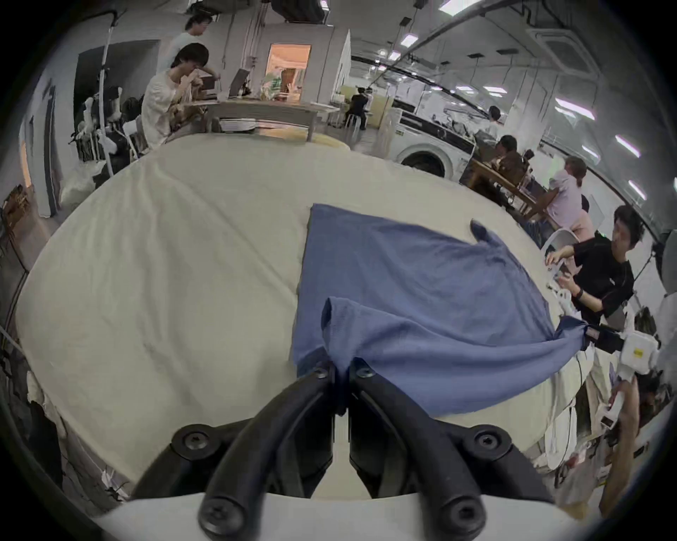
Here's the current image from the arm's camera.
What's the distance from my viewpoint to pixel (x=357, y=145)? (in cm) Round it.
roughly 362 cm
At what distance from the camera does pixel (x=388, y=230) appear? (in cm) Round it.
roughly 39 cm
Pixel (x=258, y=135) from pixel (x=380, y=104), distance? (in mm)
roughly 6796 mm
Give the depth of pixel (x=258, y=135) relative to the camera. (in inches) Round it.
roughly 31 in
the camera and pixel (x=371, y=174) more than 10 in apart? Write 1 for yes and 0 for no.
1
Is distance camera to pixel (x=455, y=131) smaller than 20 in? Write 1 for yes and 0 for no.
0
